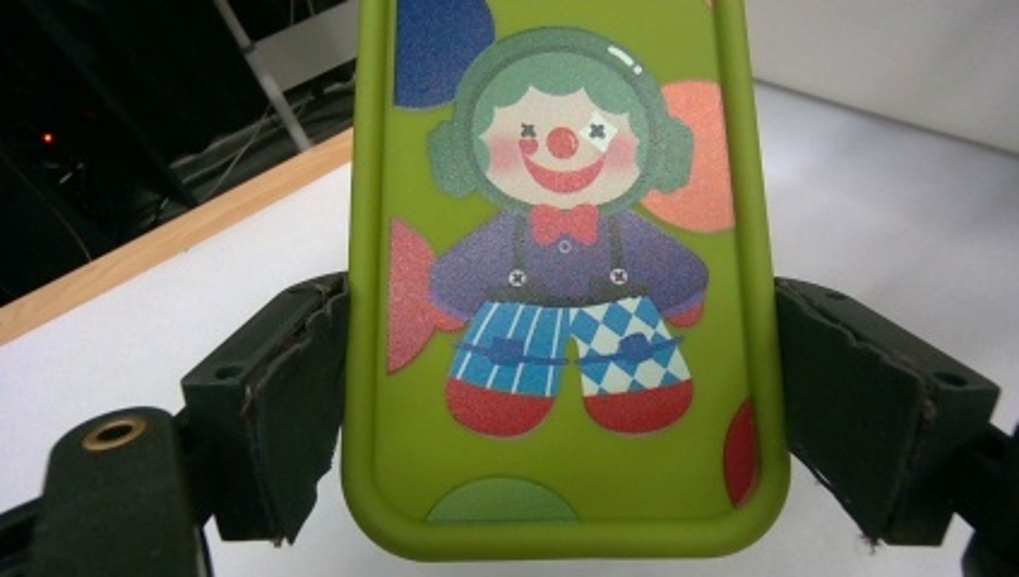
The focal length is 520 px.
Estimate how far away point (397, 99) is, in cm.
9.0
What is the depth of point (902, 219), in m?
0.242
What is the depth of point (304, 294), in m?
0.082
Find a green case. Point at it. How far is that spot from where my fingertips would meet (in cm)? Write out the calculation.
Where the fingertips would meet: at (553, 324), depth: about 11.4 cm
Green case: at (563, 426), depth: about 8.2 cm
Ahead = object depth - fingertip depth = 8.2 - 11.4 = -3.2 cm
Right of the fingertips: about -0.1 cm
Down from the fingertips: about 1.4 cm
Total distance = sqrt(ahead^2 + right^2 + down^2) = sqrt((-3.2)^2 + (-0.1)^2 + 1.4^2) = 3.5 cm
